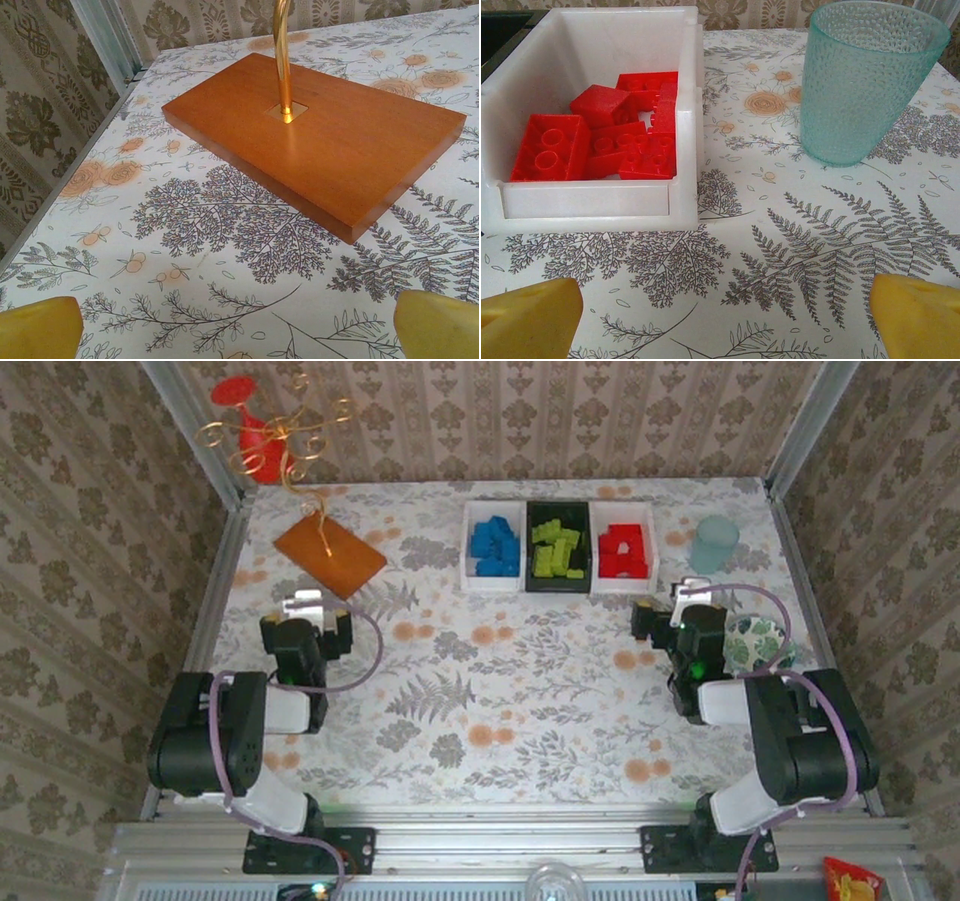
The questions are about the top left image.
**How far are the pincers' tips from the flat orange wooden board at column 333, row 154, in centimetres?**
14.4 cm

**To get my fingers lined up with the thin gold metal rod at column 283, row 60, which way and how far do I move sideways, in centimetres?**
right by 3.4 cm

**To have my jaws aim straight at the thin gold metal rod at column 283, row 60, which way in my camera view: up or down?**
up

